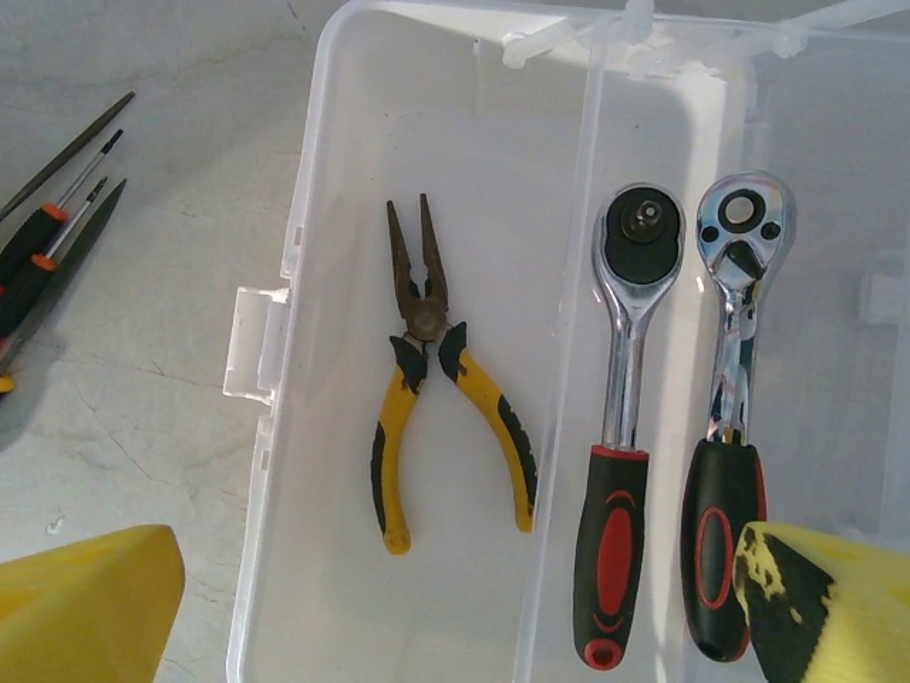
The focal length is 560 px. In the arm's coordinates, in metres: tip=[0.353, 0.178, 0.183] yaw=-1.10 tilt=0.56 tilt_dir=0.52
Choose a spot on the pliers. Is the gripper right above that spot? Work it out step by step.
Pliers: pixel (425, 316)
Going straight down, the gripper lands at: (467, 454)
Error right in the picture ≈ -0.018 m
Error up in the picture ≈ 0.063 m
Picture right, in the arm's axes = (cos(yaw), sin(yaw)) = (cos(-1.10), sin(-1.10)) = (0.454, -0.891)
Picture up, in the arm's axes = (-sin(yaw), cos(yaw)) = (0.891, 0.454)
Move = error right × picture right + error up × picture up = -0.018 × (0.454, -0.891) + 0.063 × (0.891, 0.454) = (0.048, 0.045) m
Target = tip + move = (0.353, 0.178) + (0.048, 0.045) = (0.401, 0.223) m
Distance to move = √(0.048² + 0.045²) = 0.066 m
Lined up (within 0.02 m)? 0.066 ≥ 0.02, so no
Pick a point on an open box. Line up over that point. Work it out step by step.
Open box: pixel (425, 86)
Going straight down, the gripper lands at: (467, 454)
Error right in the picture ≈ -0.018 m
Error up in the picture ≈ 0.177 m
Picture right, in the arm's axes = (cos(yaw), sin(yaw)) = (cos(-1.10), sin(-1.10)) = (0.454, -0.891)
Picture up, in the arm's axes = (-sin(yaw), cos(yaw)) = (0.891, 0.454)
Move = error right × picture right + error up × picture up = -0.018 × (0.454, -0.891) + 0.177 × (0.891, 0.454) = (0.150, 0.096) m
Target = tip + move = (0.353, 0.178) + (0.150, 0.096) = (0.503, 0.274) m
Distance to move = √(0.150² + 0.096²) = 0.178 m
Lined up already (within 0.02 m)? 0.178 ≥ 0.02, so no
